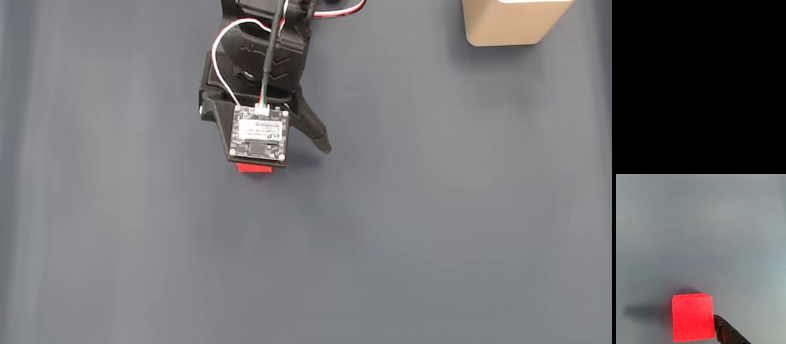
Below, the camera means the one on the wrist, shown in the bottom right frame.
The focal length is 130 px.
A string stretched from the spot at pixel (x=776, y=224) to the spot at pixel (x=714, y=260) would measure 95 millimeters.
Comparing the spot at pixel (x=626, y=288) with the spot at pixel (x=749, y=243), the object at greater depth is the spot at pixel (x=749, y=243).
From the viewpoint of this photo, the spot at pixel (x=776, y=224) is 175 millimeters away.
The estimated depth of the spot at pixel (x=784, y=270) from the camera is 166 millimeters.
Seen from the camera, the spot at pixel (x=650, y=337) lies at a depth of 124 millimeters.
